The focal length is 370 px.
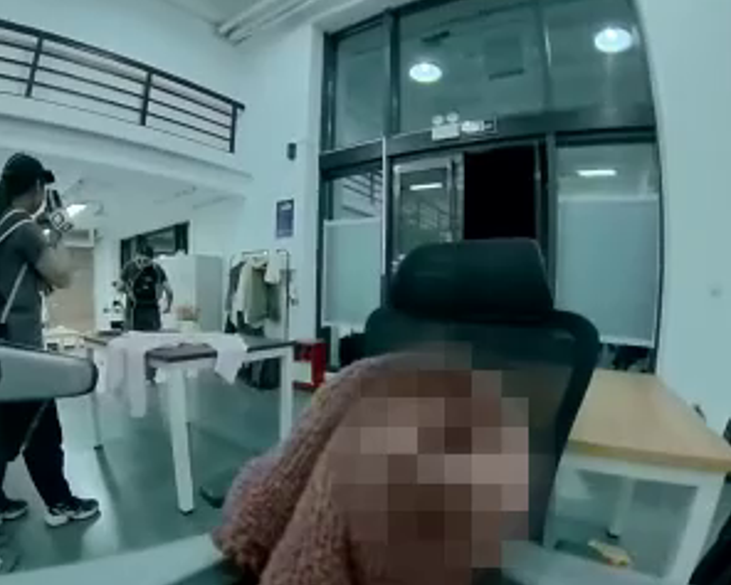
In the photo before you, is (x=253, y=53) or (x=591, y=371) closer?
(x=591, y=371)

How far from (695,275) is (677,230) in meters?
0.350

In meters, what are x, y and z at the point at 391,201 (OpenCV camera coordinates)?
(0.273, -0.964, 3.931)

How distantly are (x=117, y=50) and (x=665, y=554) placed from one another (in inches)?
232.79

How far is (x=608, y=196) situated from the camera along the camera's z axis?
288.8 cm

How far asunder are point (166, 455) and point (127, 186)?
12.060 feet

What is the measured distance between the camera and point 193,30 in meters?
4.111

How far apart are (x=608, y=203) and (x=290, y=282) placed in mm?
3240

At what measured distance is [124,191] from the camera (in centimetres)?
438.1

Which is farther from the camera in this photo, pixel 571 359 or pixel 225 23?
pixel 225 23

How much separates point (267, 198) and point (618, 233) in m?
3.712

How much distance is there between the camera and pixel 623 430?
0.694m

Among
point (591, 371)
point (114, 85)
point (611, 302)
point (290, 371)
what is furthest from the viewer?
point (114, 85)

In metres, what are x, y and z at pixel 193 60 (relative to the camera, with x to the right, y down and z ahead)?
(-2.107, -2.962, 4.144)

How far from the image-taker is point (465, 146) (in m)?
3.513

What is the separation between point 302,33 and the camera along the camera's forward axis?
167.20 inches

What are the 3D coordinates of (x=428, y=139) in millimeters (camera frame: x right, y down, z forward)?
(630, -1539, 3658)

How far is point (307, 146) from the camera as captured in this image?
417.9 cm

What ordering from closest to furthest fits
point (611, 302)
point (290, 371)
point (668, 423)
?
point (668, 423), point (290, 371), point (611, 302)

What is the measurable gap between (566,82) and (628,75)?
1.851ft

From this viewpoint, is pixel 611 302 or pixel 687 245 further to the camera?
pixel 611 302

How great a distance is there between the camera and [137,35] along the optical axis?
3487 millimetres

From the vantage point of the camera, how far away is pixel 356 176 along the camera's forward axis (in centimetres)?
426.6
